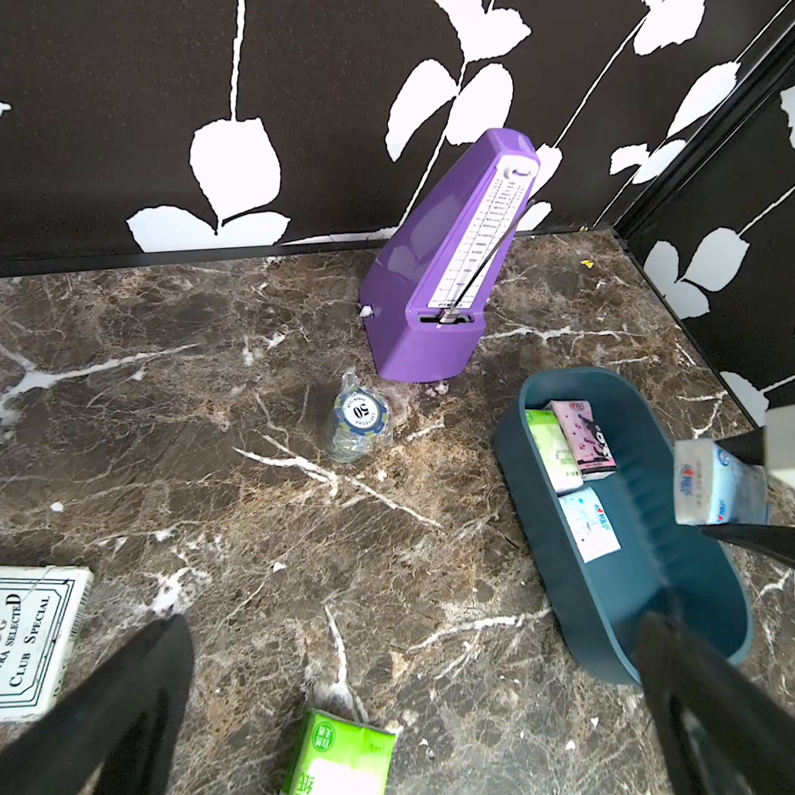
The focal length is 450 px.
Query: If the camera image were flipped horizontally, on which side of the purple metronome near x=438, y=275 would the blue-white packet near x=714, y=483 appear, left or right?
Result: left
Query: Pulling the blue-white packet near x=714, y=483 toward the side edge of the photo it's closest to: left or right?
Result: right
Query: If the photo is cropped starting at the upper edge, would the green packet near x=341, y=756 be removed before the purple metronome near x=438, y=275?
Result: no
